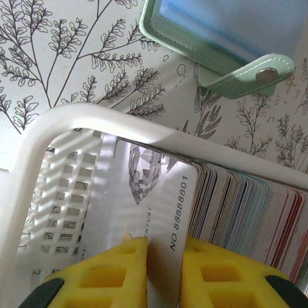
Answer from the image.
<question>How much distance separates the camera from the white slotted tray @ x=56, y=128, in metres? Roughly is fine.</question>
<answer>0.08 metres.</answer>
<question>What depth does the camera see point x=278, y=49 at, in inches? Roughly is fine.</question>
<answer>6 inches.</answer>
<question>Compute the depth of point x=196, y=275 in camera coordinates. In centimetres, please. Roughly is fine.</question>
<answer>6 centimetres.</answer>
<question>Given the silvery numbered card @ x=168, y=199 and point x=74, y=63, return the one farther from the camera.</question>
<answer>Point x=74, y=63.</answer>
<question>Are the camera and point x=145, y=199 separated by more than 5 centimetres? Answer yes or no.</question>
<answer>Yes.</answer>
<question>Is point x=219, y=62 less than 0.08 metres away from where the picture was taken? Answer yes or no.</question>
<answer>No.</answer>
